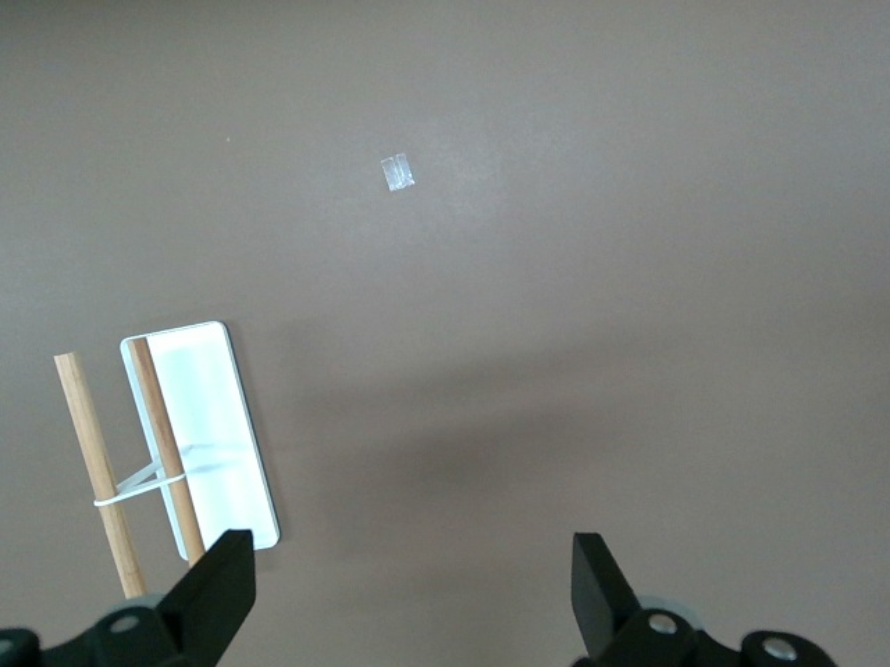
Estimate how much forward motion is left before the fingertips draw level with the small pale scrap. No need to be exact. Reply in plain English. For the fingertips to be even with the small pale scrap, the arm must advance 36cm.
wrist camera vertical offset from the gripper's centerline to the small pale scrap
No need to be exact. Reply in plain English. Seen from the wrist camera, the small pale scrap sits off the gripper axis vertically, at 19cm up.
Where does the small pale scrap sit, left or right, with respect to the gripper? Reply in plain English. Relative to the end effector, the small pale scrap falls on the left.
